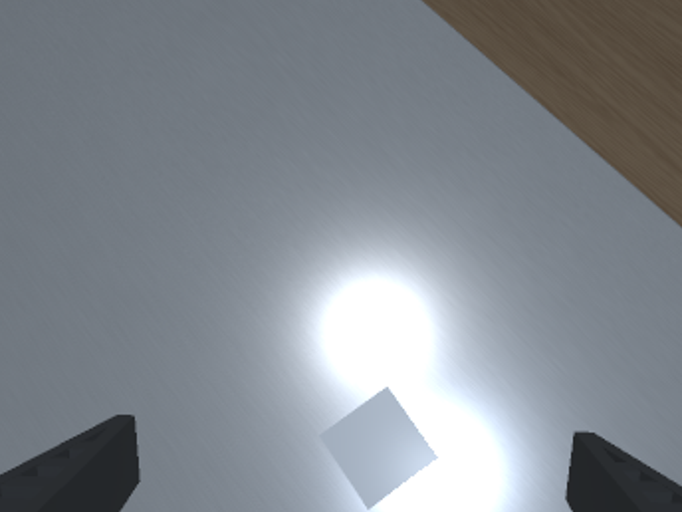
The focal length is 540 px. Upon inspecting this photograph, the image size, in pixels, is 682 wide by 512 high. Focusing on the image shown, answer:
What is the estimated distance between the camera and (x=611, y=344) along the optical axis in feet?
0.926

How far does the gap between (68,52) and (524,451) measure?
373mm

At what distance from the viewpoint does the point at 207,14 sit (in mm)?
366

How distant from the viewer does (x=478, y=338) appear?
0.288 metres

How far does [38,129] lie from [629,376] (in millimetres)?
379

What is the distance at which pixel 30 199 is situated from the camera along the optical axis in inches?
13.18

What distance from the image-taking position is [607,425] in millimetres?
270

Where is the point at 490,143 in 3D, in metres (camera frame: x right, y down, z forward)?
(0.088, -0.065, 0.323)

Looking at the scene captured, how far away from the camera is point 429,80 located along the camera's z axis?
1.111ft

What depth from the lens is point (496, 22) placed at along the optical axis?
140.8 cm

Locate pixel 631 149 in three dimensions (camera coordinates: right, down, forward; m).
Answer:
(0.679, -0.245, 1.277)

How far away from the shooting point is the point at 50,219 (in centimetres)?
33.0

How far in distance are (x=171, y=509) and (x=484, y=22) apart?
1.422 m

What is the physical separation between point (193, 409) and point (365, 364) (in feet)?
0.319
